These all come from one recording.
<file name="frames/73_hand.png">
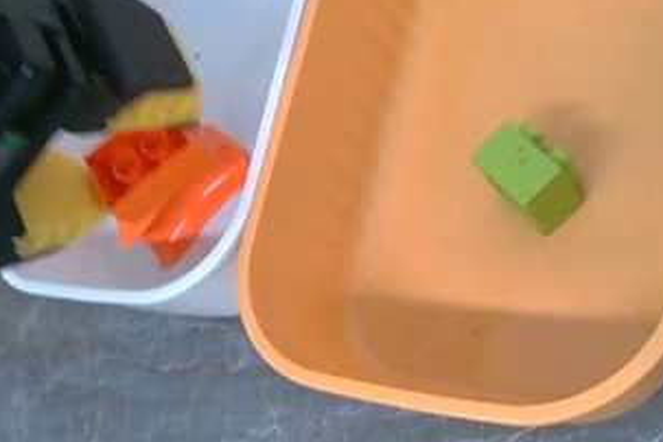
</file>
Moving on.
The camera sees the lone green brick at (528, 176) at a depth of 31 cm.
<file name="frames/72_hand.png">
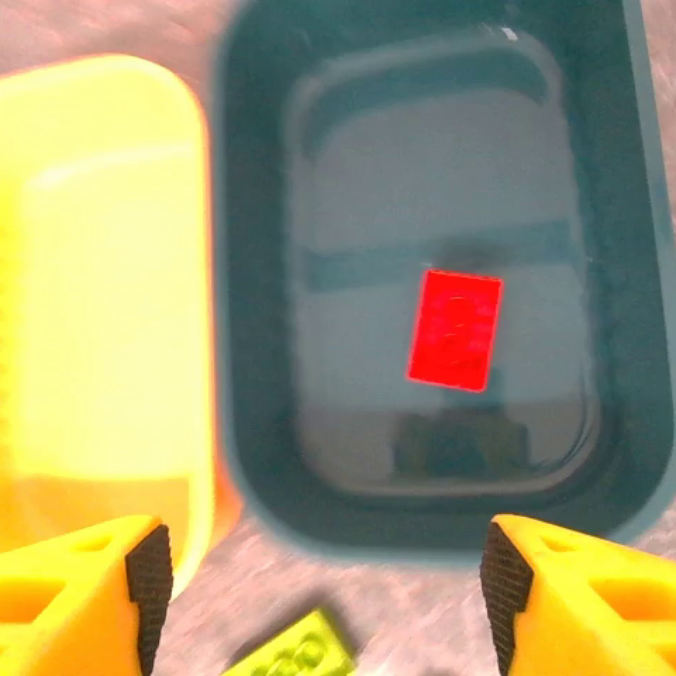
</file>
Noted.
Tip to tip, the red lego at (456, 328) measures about 5 cm.
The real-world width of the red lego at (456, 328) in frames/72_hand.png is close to 3 cm.
